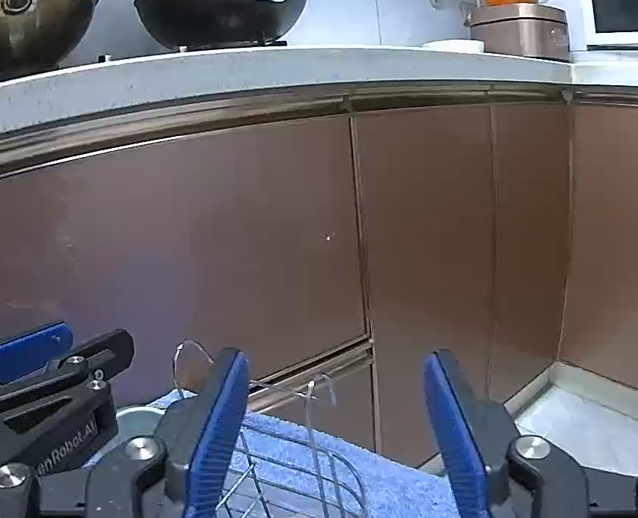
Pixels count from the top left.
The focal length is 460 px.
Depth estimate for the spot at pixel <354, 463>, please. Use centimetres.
approximately 35.6 centimetres

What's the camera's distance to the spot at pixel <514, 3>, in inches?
approximately 44.5 inches

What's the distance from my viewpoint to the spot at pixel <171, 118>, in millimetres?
approximately 419 millimetres

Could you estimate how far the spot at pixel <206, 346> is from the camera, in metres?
approximately 0.497 metres

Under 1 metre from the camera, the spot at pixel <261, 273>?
yep

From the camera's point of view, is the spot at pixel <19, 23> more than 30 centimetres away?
yep

